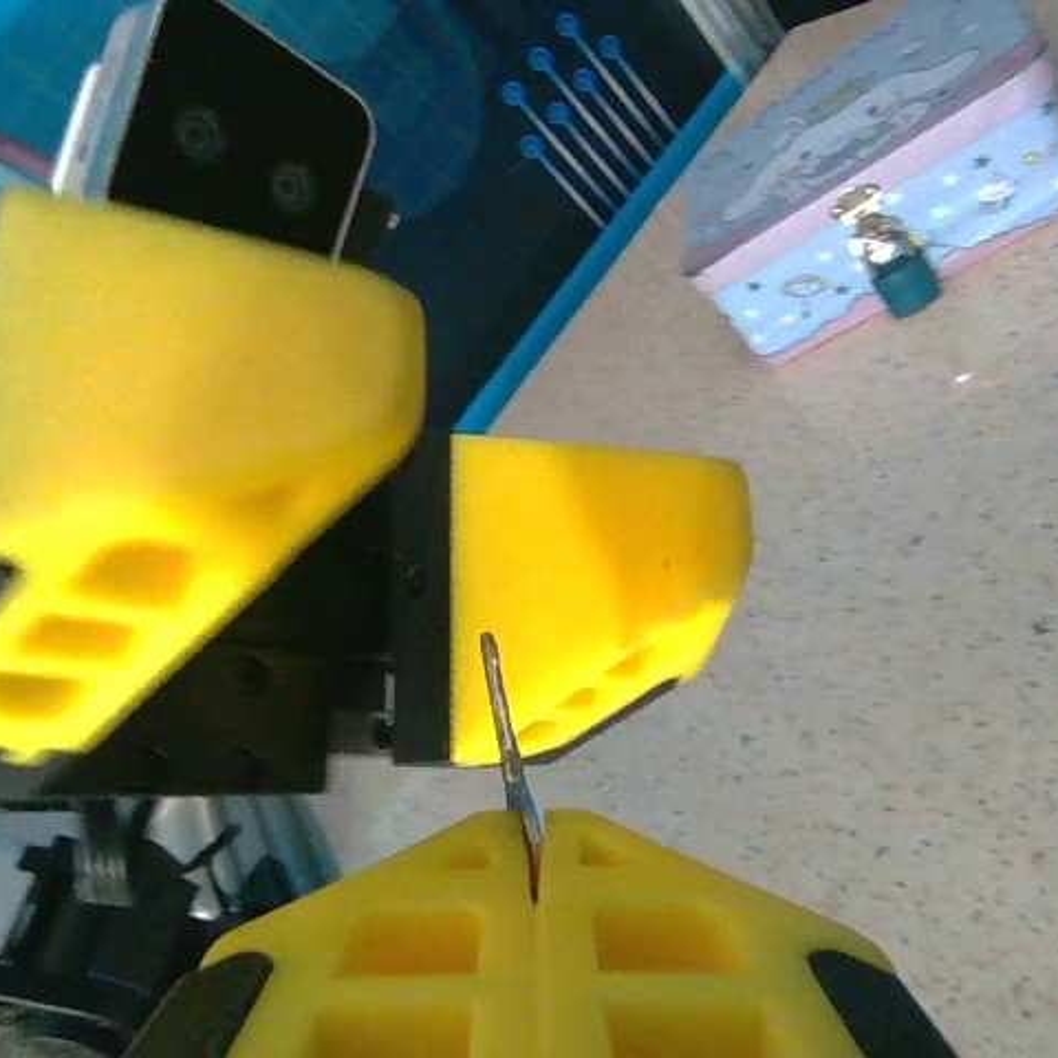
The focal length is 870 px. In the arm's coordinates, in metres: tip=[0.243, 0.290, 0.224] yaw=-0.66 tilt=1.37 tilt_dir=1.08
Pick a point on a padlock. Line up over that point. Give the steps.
Padlock: at (895, 270)
Spot straight below the gripper: (536, 858)
Offset right in the picture ≈ 0.079 m
Offset up in the picture ≈ 0.341 m
Picture right, in the arm's axes = (cos(yaw), sin(yaw)) = (cos(-0.66), sin(-0.66)) = (0.790, -0.613)
Picture up, in the arm's axes = (-sin(yaw), cos(yaw)) = (0.613, 0.790)
Move = offset right × picture right + offset up × picture up = 0.079 × (0.790, -0.613) + 0.341 × (0.613, 0.790) = (0.271, 0.221) m
Target = tip + move = (0.243, 0.290) + (0.271, 0.221) = (0.514, 0.511) m
Length of the move = √(0.271² + 0.221²) = 0.350 m
Lined up already (within 0.02 m)? 0.350 ≥ 0.02, so no
